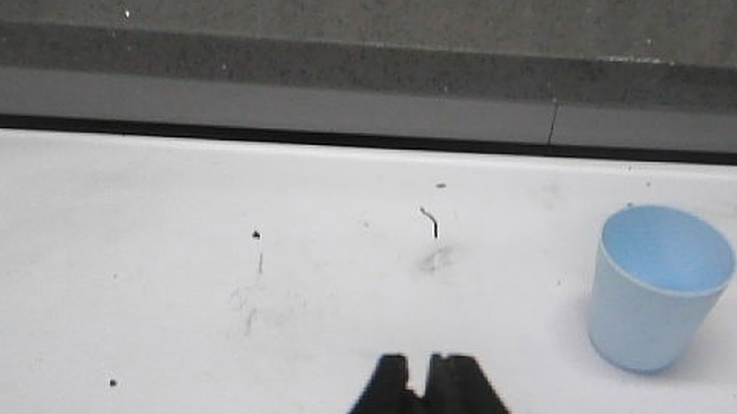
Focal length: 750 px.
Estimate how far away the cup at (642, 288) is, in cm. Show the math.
Real size ~ 10.0 cm
Opposite edges: (600, 352), (692, 214)
Size in pixels = sqrt((692 - 600)**2 + (352 - 214)**2) = 166 px
Distance from the camera = focal length * real size / size in pixels = 750 * 10.0 / 166 = 45.2 cm
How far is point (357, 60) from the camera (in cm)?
55.7
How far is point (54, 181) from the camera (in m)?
0.558
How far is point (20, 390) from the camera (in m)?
0.425
